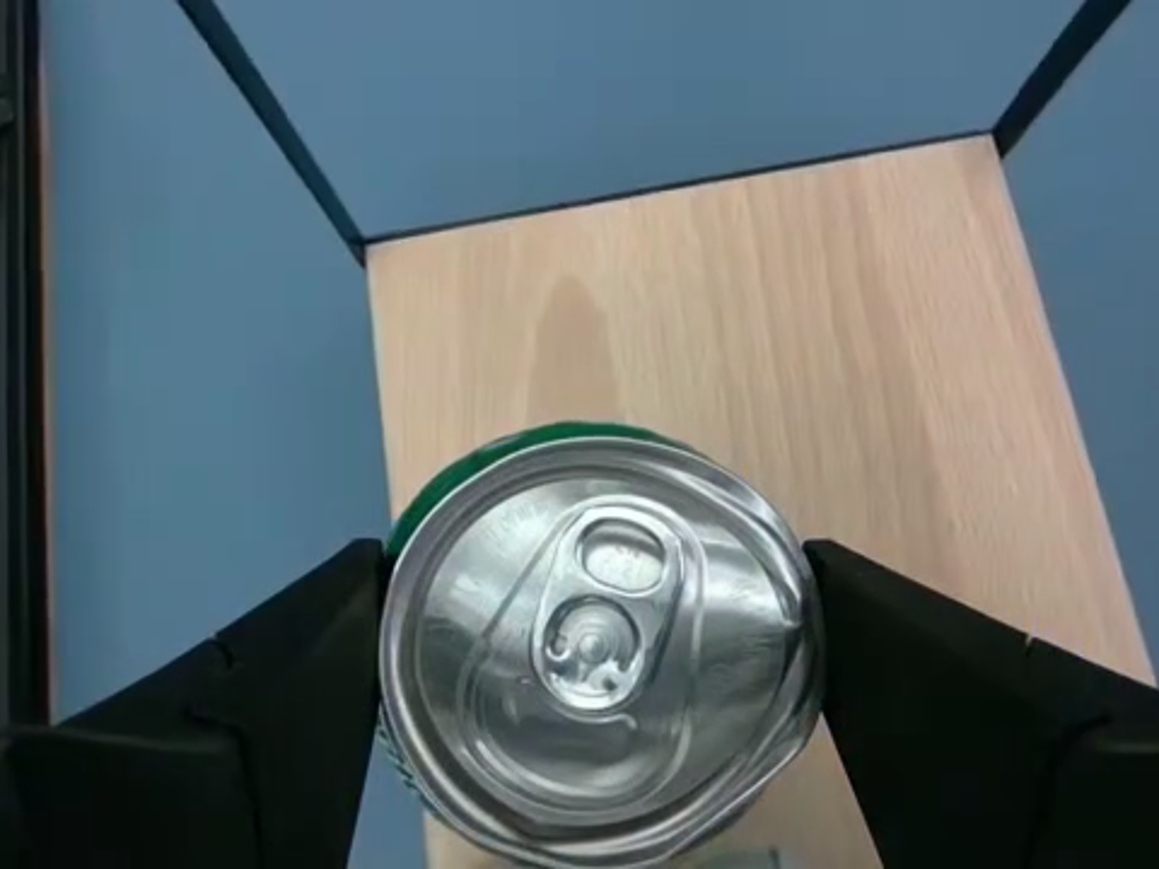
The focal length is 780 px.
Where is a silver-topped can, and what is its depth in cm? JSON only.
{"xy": [604, 626], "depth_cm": 9.1}
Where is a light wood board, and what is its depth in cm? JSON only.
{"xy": [788, 315], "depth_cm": 21.9}
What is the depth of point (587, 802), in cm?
8.9
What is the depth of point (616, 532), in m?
0.09
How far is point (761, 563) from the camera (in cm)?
9.1
